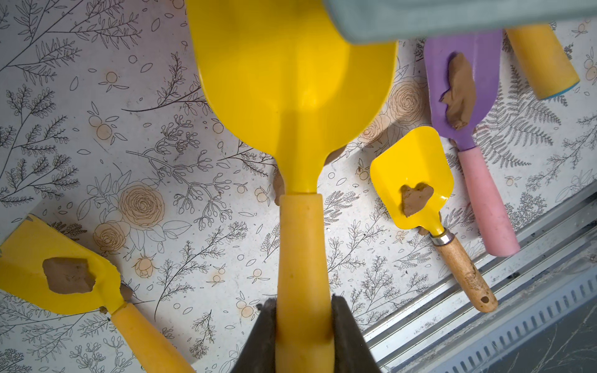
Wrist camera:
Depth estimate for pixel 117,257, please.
That's 19.8cm.
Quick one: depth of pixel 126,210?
Estimated at 19.1cm.
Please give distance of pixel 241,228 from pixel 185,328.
approx 11.7cm
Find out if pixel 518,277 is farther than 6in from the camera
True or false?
true
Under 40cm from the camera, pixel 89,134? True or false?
true
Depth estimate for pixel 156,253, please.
It's roughly 20.0cm from the lens.
